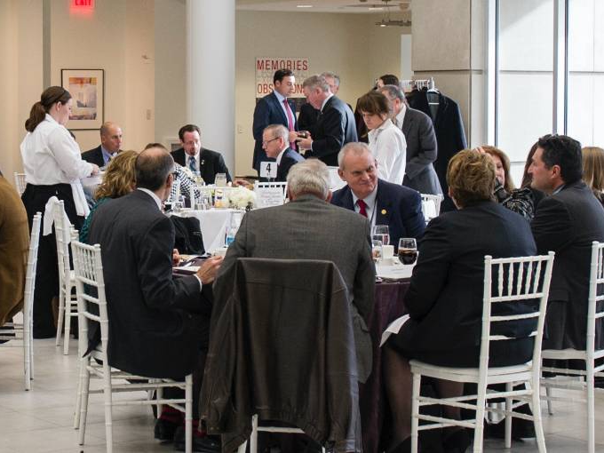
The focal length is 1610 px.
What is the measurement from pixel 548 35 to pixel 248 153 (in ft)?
27.6

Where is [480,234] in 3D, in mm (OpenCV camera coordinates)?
(571, 27, 5239)

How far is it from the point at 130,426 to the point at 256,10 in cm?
1496

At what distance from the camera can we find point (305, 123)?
11721mm

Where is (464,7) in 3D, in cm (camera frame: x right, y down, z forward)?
(128, -175, 1300)

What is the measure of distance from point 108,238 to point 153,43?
44.1 ft

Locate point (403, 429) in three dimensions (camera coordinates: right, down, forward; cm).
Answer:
(34, 68, 545)

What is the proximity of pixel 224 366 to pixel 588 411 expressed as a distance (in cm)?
151

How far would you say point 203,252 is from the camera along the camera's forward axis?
6.76 m

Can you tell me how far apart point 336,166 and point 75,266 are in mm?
5649

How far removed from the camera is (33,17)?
57.7 ft

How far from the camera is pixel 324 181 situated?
16.5ft

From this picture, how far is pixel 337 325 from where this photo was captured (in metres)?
4.78

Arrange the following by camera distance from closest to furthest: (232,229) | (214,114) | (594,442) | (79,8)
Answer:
(594,442), (232,229), (214,114), (79,8)

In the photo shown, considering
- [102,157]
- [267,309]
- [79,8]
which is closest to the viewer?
[267,309]

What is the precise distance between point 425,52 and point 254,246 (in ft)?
28.7

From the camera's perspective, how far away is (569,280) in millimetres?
5849

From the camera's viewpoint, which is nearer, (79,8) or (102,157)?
(102,157)

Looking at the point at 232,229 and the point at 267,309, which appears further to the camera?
the point at 232,229

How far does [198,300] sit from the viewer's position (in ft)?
17.0

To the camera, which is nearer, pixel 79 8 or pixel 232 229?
pixel 232 229

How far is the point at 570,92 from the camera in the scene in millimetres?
13006

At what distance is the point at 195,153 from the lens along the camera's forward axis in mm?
10653
